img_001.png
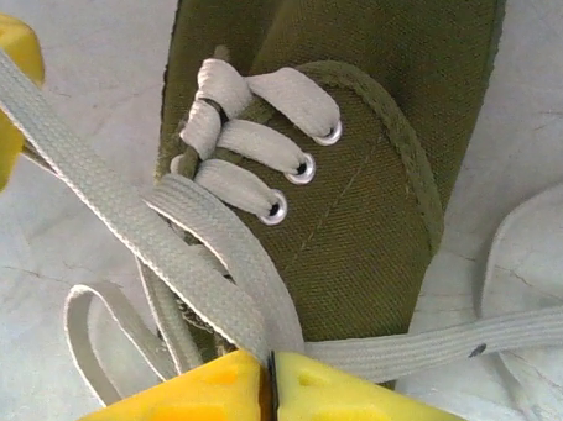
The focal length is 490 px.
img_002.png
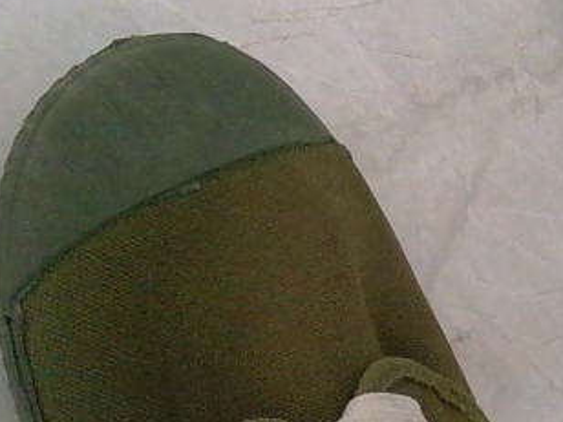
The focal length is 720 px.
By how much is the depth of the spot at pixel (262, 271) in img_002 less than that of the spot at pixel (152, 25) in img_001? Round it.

4 centimeters

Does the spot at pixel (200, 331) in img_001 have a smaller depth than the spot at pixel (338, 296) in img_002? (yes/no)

yes

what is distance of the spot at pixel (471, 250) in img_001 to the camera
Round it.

approximately 16 centimeters

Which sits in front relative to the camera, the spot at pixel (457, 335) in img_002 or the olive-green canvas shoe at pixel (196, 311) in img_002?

the olive-green canvas shoe at pixel (196, 311) in img_002

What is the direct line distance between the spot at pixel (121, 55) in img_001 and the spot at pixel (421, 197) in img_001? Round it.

approximately 15 centimeters

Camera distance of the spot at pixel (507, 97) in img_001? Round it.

approximately 15 centimeters

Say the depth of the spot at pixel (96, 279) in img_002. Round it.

approximately 15 centimeters

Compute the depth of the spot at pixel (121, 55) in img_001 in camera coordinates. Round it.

approximately 21 centimeters

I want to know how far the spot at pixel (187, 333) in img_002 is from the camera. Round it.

approximately 15 centimeters

